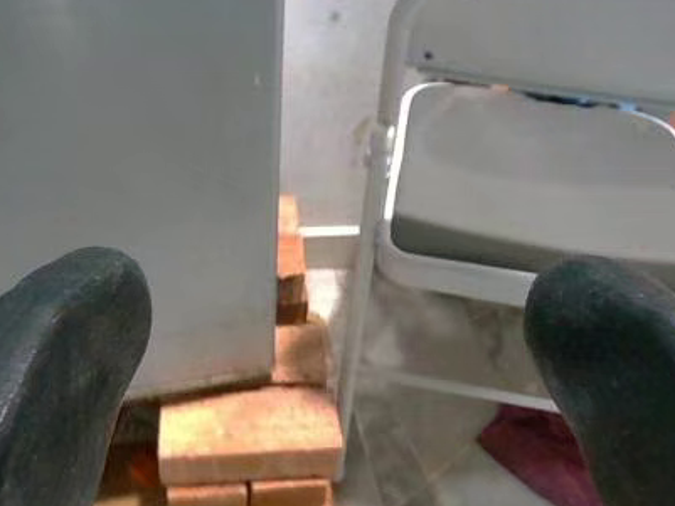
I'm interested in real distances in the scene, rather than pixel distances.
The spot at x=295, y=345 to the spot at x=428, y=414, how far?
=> 27.7 centimeters
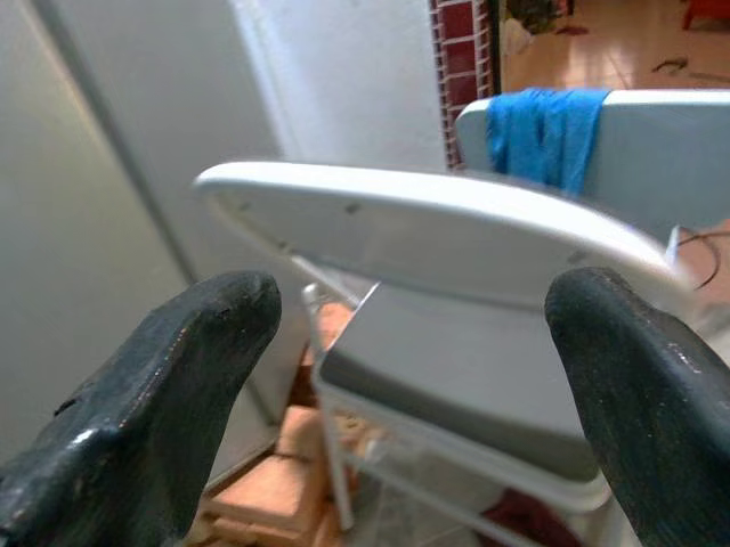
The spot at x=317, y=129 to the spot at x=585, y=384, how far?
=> 81.9 centimeters
